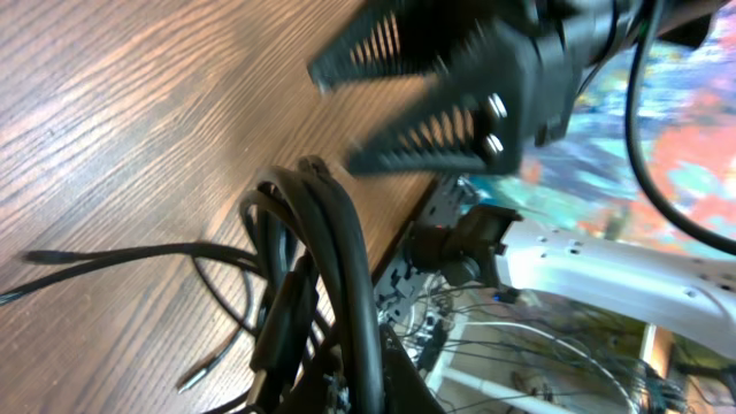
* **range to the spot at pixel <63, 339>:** 30.7 centimetres
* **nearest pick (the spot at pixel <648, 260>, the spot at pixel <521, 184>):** The spot at pixel <648, 260>
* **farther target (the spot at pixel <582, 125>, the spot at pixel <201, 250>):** The spot at pixel <582, 125>
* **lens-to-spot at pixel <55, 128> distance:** 30.7 centimetres
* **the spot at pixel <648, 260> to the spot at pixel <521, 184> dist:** 88.5 centimetres
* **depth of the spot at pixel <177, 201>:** 36.2 centimetres
